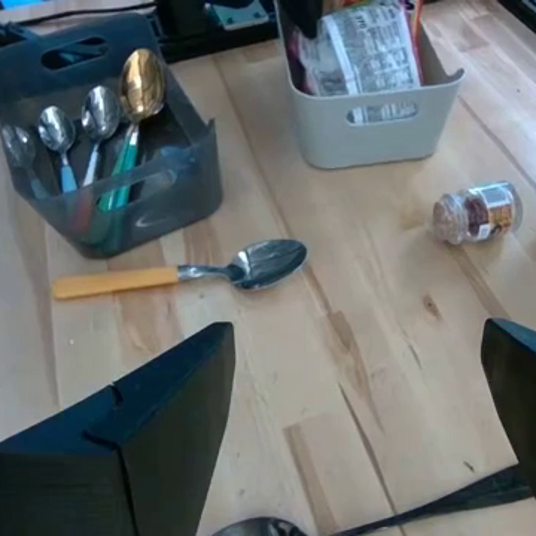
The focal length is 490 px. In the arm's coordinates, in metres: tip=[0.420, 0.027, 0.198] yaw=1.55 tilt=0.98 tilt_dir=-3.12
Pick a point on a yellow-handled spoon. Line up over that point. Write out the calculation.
Yellow-handled spoon: at (268, 259)
Going straight down, the gripper lands at: (368, 507)
Gap right in the picture ~ -0.064 m
Gap up in the picture ~ 0.162 m
Picture right, in the arm's axes = (cos(yaw), sin(yaw)) = (cos(1.55), sin(1.55)) = (0.021, 1.000)
Picture up, in the arm's axes = (-sin(yaw), cos(yaw)) = (-1.000, 0.021)
Move = gap right * picture right + gap up * picture up = -0.064 * (0.021, 1.000) + 0.162 * (-1.000, 0.021) = (-0.163, -0.061) m
Goal = tip + move = (0.420, 0.027) + (-0.163, -0.061) = (0.257, -0.034) m
Length of the move = sqrt((-0.163)**2 + (-0.061)**2) = 0.174 m
Lined up before moving (within 0.02 m)? 0.174 >= 0.02, so no
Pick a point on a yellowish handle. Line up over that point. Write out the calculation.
Yellowish handle: at (76, 285)
Going straight down, the gripper lands at: (368, 507)
Gap right in the picture ~ -0.208 m
Gap up in the picture ~ 0.148 m
Picture right, in the arm's axes = (cos(yaw), sin(yaw)) = (cos(1.55), sin(1.55)) = (0.021, 1.000)
Picture up, in the arm's axes = (-sin(yaw), cos(yaw)) = (-1.000, 0.021)
Move = gap right * picture right + gap up * picture up = -0.208 * (0.021, 1.000) + 0.148 * (-1.000, 0.021) = (-0.152, -0.205) m
Goal = tip + move = (0.420, 0.027) + (-0.152, -0.205) = (0.268, -0.178) m
Length of the move = sqrt((-0.152)**2 + (-0.205)**2) = 0.255 m
Lined up before moving (within 0.02 m)? 0.255 >= 0.02, so no
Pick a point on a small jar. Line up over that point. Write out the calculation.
Small jar: at (477, 215)
Going straight down, the gripper lands at: (368, 507)
Gap right in the picture ~ 0.088 m
Gap up in the picture ~ 0.187 m
Picture right, in the arm's axes = (cos(yaw), sin(yaw)) = (cos(1.55), sin(1.55)) = (0.021, 1.000)
Picture up, in the arm's axes = (-sin(yaw), cos(yaw)) = (-1.000, 0.021)
Move = gap right * picture right + gap up * picture up = 0.088 * (0.021, 1.000) + 0.187 * (-1.000, 0.021) = (-0.185, 0.092) m
Goal = tip + move = (0.420, 0.027) + (-0.185, 0.092) = (0.235, 0.119) m
Length of the move = sqrt((-0.185)**2 + 0.092**2) = 0.207 m
Lined up before moving (within 0.02 m)? 0.207 >= 0.02, so no
